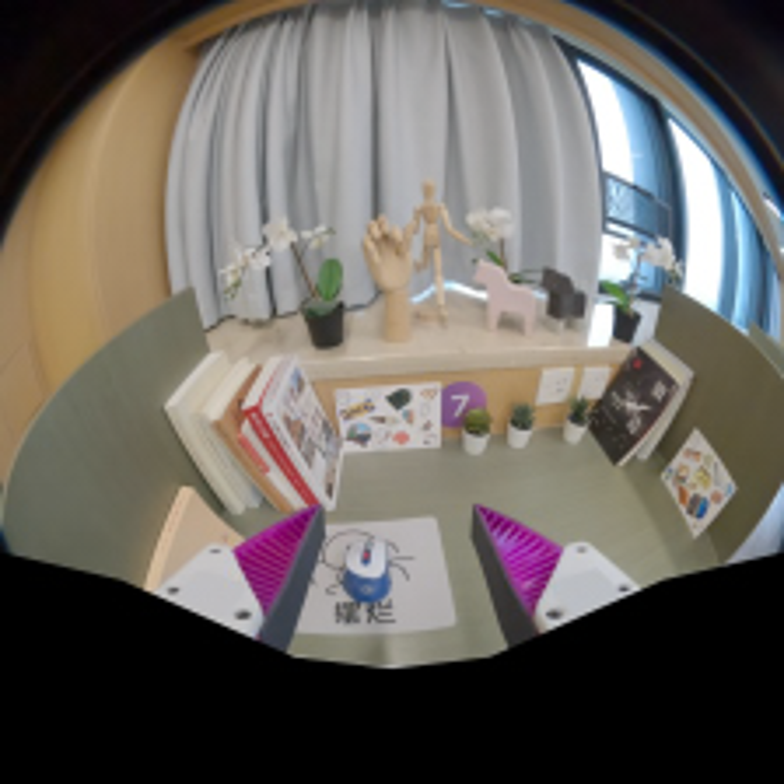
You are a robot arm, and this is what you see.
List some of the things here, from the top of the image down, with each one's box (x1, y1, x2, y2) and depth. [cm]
1. wooden mannequin figure: [406, 178, 472, 322]; 57.0 cm
2. wooden hand model: [364, 217, 413, 343]; 51.6 cm
3. potted white orchid: [220, 217, 343, 346]; 56.0 cm
4. pink horse figurine: [472, 259, 536, 332]; 59.5 cm
5. book: [588, 346, 679, 466]; 51.8 cm
6. book: [164, 350, 245, 514]; 49.4 cm
7. book: [245, 357, 343, 511]; 45.4 cm
8. book: [203, 364, 304, 514]; 40.8 cm
9. purple round sign: [441, 382, 486, 427]; 62.2 cm
10. sticker sheet: [336, 382, 441, 452]; 62.3 cm
11. small potted plant: [564, 396, 588, 444]; 59.7 cm
12. small potted plant: [508, 402, 536, 448]; 61.9 cm
13. small potted plant: [462, 410, 494, 455]; 60.4 cm
14. book: [144, 486, 245, 592]; 35.1 cm
15. white mouse pad: [298, 518, 455, 634]; 37.3 cm
16. blue and white computer mouse: [343, 539, 392, 602]; 37.6 cm

